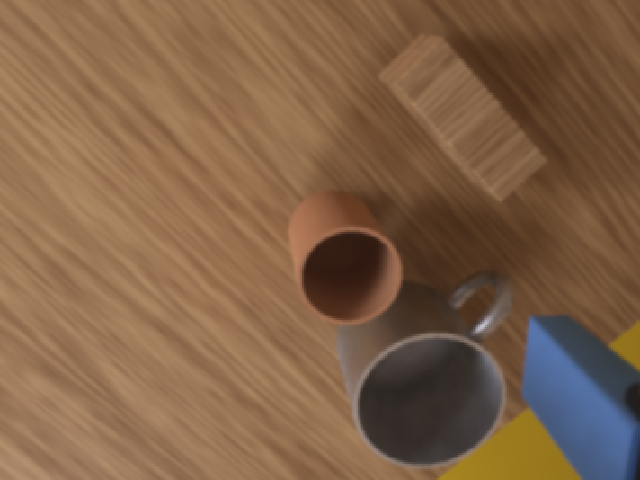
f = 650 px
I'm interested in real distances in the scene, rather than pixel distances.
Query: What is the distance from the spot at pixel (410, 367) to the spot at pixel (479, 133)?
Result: 167 mm
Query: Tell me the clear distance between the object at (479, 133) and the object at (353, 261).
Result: 55 mm
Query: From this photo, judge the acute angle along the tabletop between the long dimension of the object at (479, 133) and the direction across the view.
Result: 47°
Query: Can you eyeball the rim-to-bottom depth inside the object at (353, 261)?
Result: 68 mm
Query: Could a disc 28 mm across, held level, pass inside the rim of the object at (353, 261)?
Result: Yes
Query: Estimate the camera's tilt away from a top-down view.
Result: 21°
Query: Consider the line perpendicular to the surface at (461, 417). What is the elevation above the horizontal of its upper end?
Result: 1°
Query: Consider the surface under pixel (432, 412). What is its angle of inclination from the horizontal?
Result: 89°
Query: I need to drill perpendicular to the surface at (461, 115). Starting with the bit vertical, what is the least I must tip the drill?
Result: 0°
